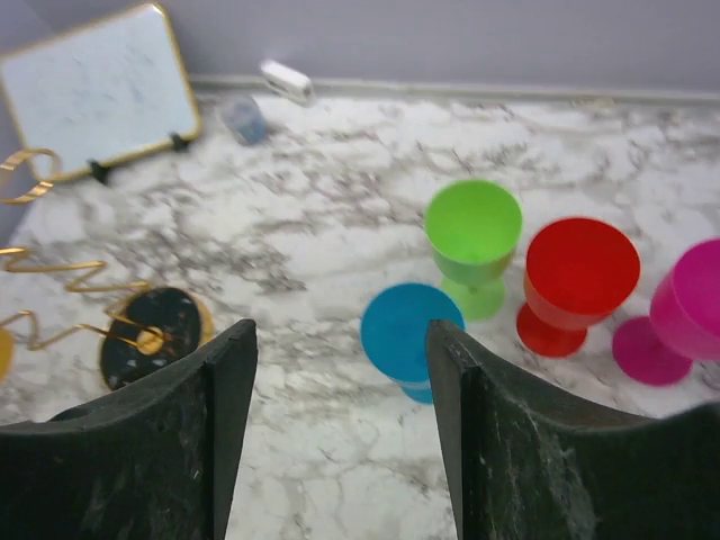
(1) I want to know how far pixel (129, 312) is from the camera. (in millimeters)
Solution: About 592 millimeters
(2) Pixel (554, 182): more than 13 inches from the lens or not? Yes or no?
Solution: Yes
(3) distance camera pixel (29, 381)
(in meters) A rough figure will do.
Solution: About 0.61 meters
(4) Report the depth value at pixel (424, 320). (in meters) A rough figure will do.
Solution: About 0.37 meters
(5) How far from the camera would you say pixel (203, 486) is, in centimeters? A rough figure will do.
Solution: About 10 centimeters
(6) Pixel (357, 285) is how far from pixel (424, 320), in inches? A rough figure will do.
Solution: About 8 inches
